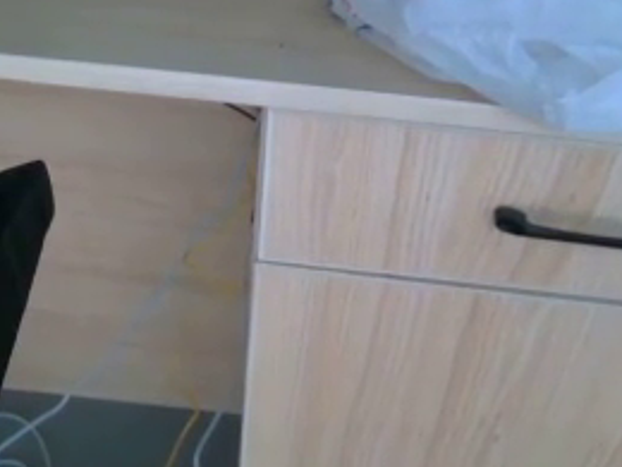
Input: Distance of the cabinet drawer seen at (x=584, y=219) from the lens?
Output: 534 mm
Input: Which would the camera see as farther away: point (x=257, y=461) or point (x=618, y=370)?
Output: Point (x=257, y=461)
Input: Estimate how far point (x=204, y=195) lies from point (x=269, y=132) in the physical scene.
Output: 597 mm
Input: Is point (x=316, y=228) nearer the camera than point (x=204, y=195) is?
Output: Yes
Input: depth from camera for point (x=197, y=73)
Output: 480 mm
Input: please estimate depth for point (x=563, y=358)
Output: 613 mm
